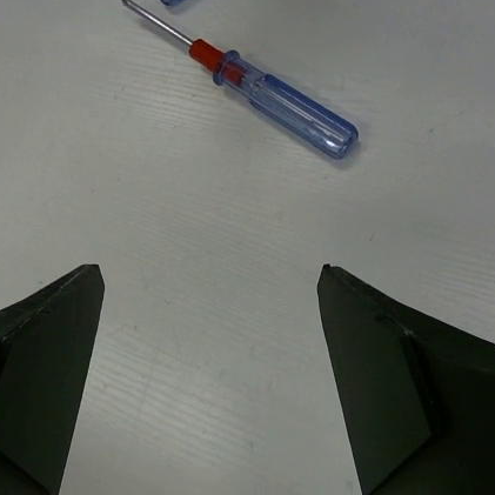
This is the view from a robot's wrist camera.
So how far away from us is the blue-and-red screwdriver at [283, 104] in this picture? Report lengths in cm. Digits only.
26.8
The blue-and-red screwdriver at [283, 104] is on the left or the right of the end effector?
right
